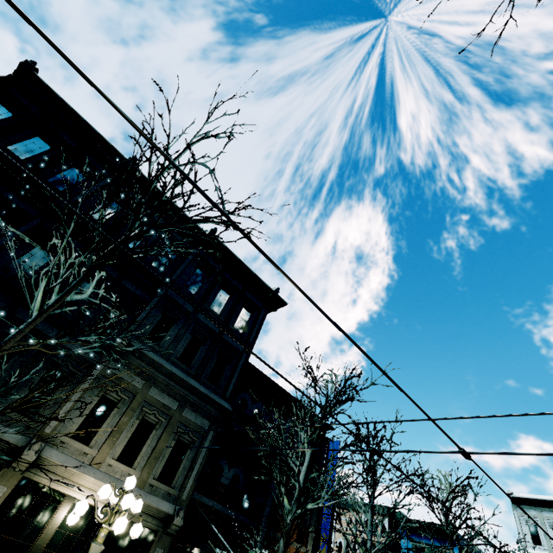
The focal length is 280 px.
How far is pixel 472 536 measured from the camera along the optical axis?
40.6ft

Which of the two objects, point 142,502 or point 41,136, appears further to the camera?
point 41,136

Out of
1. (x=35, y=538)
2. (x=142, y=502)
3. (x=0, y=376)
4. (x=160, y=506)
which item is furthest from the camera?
(x=160, y=506)

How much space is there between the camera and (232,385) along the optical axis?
502 inches

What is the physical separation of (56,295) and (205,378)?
672 cm

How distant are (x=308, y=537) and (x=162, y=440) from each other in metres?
8.81

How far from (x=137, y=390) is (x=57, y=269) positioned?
528 cm

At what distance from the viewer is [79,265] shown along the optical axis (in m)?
10.7

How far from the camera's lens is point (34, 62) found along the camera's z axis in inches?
459

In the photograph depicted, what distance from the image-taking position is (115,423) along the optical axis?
9367 millimetres

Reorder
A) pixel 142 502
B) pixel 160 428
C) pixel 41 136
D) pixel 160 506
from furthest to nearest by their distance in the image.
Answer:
1. pixel 41 136
2. pixel 160 428
3. pixel 160 506
4. pixel 142 502

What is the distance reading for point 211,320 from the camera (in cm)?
326

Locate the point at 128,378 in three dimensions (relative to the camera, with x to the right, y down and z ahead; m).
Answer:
(-5.38, 3.69, 10.04)

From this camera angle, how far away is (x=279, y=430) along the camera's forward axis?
14086mm

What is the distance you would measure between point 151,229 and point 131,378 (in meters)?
6.26

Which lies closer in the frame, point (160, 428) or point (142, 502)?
point (142, 502)

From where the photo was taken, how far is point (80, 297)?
293 inches

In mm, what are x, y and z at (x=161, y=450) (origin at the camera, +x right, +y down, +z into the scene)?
(-4097, 6184, 9820)

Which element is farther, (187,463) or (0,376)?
(187,463)

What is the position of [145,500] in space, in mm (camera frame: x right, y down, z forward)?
(-4168, 7140, 8805)

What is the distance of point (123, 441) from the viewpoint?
9.32 meters

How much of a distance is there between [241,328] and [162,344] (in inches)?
168

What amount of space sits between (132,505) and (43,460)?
12.6ft
